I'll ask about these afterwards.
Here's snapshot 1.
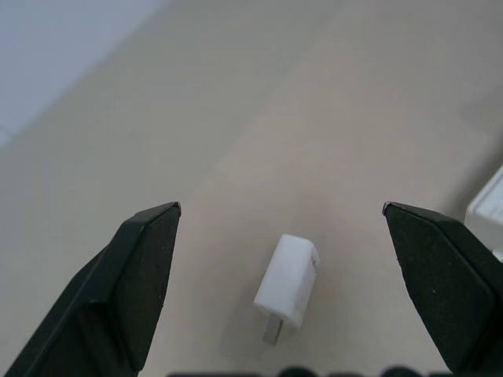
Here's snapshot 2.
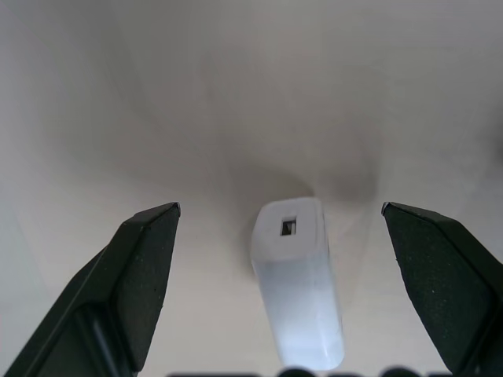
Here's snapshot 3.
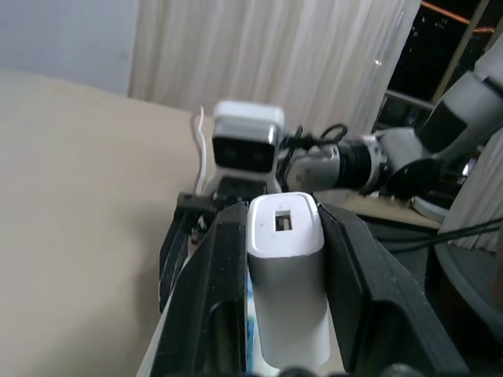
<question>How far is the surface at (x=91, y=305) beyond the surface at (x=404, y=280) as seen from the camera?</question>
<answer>About 11.9 centimetres.</answer>
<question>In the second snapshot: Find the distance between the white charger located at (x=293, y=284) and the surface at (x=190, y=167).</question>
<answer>About 6.0 centimetres.</answer>
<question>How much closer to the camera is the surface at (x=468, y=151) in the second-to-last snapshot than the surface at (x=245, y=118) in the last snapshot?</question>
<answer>8.5 centimetres.</answer>
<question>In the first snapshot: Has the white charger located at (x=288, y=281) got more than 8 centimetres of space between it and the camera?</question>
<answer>Yes.</answer>
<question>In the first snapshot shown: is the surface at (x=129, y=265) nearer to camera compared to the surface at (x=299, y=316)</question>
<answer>Yes.</answer>
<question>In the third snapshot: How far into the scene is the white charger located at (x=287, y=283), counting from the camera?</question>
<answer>About 8.5 centimetres.</answer>
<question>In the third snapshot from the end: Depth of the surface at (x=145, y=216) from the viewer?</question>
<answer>About 8.3 centimetres.</answer>
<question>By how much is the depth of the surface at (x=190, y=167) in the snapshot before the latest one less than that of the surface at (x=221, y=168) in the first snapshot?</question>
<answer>16.2 centimetres.</answer>
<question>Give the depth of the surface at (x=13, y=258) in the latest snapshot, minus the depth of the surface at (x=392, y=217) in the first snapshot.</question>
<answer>9.9 centimetres.</answer>
